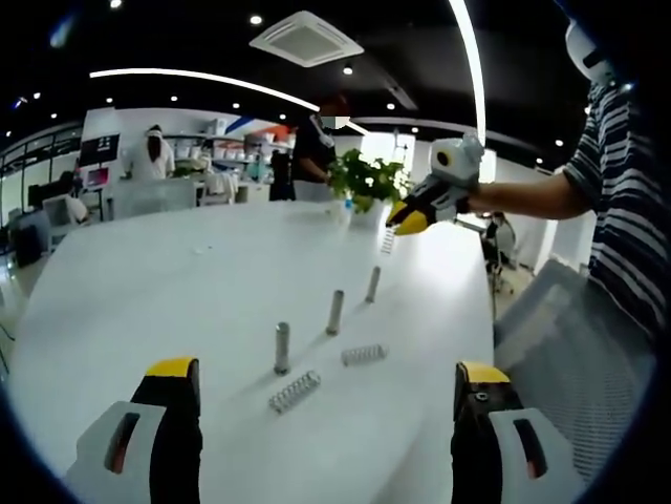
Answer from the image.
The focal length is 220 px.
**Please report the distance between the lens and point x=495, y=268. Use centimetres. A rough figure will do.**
Looks like 271 centimetres.

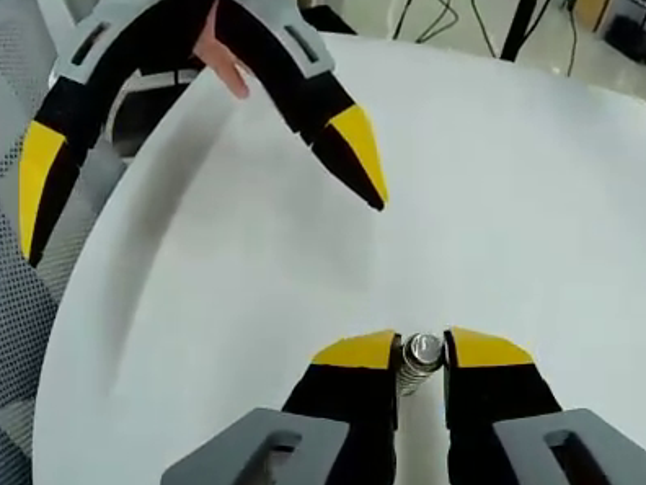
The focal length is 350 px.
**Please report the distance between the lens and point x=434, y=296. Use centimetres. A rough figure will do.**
Looks like 18 centimetres.

